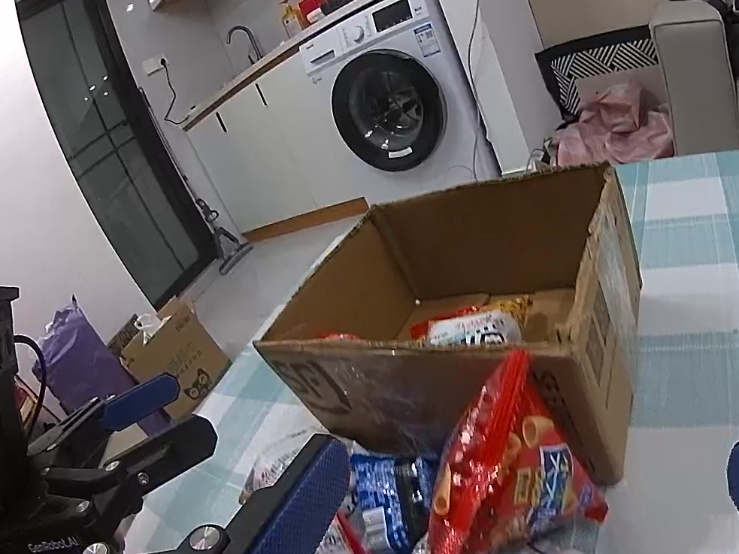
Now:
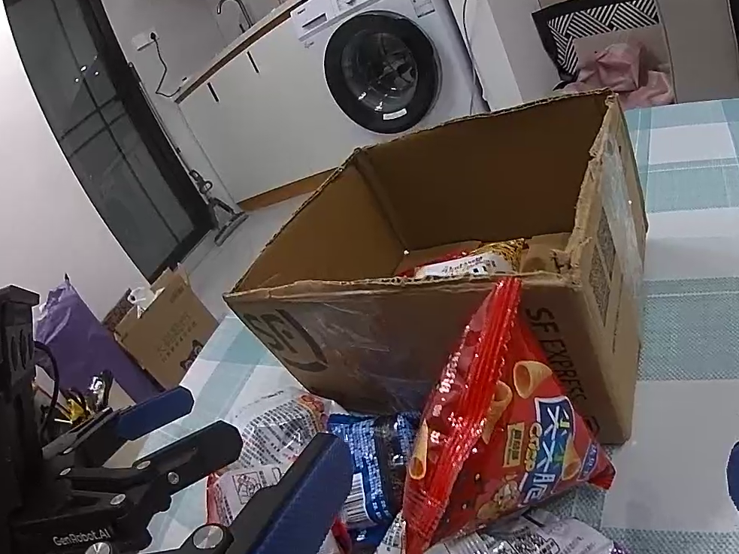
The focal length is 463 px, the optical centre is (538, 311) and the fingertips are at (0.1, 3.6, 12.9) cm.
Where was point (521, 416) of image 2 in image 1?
[528, 461]
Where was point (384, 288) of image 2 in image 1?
[410, 351]
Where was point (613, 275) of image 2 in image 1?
[608, 340]
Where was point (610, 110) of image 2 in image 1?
[608, 185]
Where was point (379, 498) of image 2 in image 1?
[399, 529]
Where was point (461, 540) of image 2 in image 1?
out of view
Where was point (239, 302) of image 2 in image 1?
[270, 351]
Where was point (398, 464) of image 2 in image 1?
[417, 500]
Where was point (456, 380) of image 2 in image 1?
[475, 433]
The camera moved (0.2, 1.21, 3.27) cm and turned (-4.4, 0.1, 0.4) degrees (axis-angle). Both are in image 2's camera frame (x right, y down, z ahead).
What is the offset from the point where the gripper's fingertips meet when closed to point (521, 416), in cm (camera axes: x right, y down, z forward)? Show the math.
In image 1: (528, 461)
Lens distortion: small
Without the rotation = (528, 461) rotated by (4.4, -0.1, -0.4) degrees = (528, 423)
Disparity in x = 528 - 521 = 7 px, too small to triangulate
Depth ~ 15.5 cm
Right of the camera = (x - centre x) * depth / focal length = (521 - 538) * 15.5 / 463 = -0.6 cm
Down from the camera = (y - centre y) * depth / focal length = (416 - 311) * 15.5 / 463 = 3.5 cm
Offset = (right, down, depth) - fingertips = (-0.6, 3.5, 15.5) - (0.1, 3.6, 12.9) = (-0.7, -0.1, 2.6) cm
Would closing now pinch that exact spot? no
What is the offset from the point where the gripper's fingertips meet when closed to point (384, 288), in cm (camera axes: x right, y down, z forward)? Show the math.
In image 1: (410, 351)
Lens distortion: too large to triangulate
Depth ~ 18.1 cm
Right of the camera ~ -6.3 cm
Down from the camera ~ -1.0 cm
Offset = (right, down, depth) - fingertips = (-6.3, -1.0, 18.1) - (0.1, 3.6, 12.9) = (-6.4, -4.6, 5.2) cm
Would closing now pinch that exact spot? no
